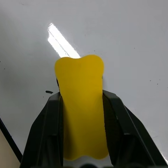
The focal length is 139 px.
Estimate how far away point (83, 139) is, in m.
0.08
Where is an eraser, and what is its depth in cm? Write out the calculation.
Location: (80, 101)
Edge pixels: (78, 58), (84, 155)
Size in the image = √((84 - 78)² + (155 - 58)²) = 97 px
True size ≈ 6.3 cm
Depth = focal length × true size / size in the image = 139 × 6.3 / 97 = 9.0 cm
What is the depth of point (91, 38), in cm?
12.4
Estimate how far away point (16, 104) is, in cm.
11.7
